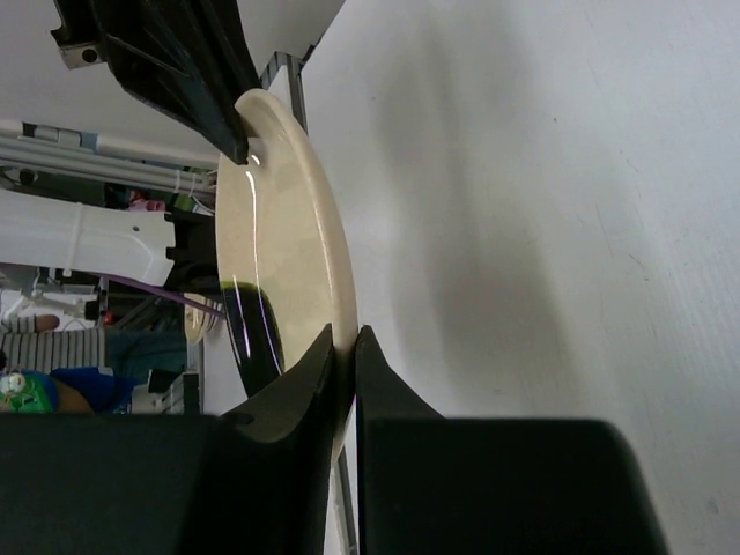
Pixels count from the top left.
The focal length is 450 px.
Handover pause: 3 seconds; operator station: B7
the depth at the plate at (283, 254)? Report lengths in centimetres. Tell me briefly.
The depth of the plate at (283, 254) is 19.4 cm.
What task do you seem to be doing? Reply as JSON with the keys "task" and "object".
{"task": "holding or passing a dish between two grippers", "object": "cream-coloured plate or shallow bowl"}
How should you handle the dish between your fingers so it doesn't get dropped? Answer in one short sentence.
Keep a firm, steady grip on its rim and move it slowly.
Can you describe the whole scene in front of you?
A cream-coloured, shiny dish is held on edge by my dark gripper, and another black gripper is also at its rim. A pale, lightly marked surface fills the right side. On the left there is a white robot arm and a cluttered background with colourful items.
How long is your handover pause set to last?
3 seconds
